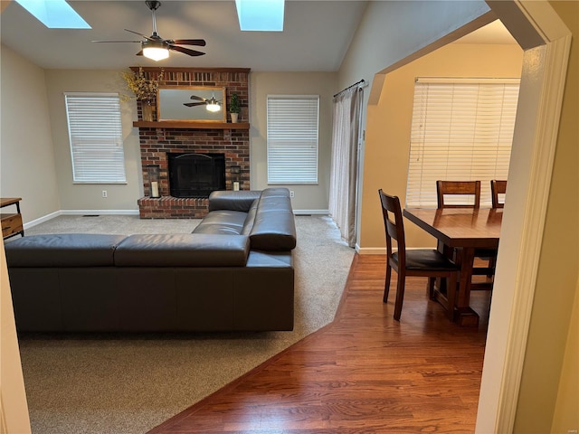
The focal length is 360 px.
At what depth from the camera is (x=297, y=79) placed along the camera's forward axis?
6.08m

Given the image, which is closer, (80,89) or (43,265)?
(43,265)

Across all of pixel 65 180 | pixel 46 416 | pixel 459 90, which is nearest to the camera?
pixel 46 416

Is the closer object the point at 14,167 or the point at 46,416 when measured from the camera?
the point at 46,416

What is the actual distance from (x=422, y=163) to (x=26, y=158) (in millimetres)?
5683

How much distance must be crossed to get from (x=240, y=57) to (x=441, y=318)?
4.65 m

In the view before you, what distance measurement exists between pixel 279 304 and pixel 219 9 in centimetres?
374

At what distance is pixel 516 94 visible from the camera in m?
4.21

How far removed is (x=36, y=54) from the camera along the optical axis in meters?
5.40

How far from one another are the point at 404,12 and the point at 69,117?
5653mm

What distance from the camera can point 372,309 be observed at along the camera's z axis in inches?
118

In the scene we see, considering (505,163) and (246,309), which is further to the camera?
(505,163)

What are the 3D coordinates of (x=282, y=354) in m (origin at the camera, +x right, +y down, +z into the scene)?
(-0.04, 0.90, 2.36)

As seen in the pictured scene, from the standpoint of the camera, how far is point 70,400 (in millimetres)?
1931

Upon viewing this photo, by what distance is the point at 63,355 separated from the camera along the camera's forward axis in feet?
7.54

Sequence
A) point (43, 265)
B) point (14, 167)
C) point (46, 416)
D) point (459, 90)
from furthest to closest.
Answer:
point (14, 167) → point (459, 90) → point (43, 265) → point (46, 416)

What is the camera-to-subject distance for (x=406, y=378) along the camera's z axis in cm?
215

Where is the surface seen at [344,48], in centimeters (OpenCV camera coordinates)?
(79, -242, 520)

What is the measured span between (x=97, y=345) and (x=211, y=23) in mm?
4026

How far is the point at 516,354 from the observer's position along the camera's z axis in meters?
1.19

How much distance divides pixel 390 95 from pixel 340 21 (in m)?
1.28

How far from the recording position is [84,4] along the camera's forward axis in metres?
4.29

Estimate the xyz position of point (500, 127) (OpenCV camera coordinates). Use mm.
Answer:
(2510, -1059, 4297)
